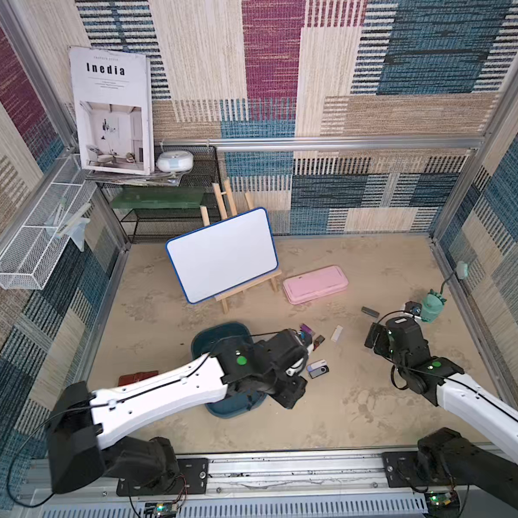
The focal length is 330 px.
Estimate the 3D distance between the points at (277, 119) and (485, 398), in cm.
80.9
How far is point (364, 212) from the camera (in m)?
1.199
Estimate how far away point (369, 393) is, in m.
0.870
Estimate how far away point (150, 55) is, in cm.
78.3
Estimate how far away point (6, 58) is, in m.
0.725
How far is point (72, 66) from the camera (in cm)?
75.4
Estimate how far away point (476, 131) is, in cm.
95.6
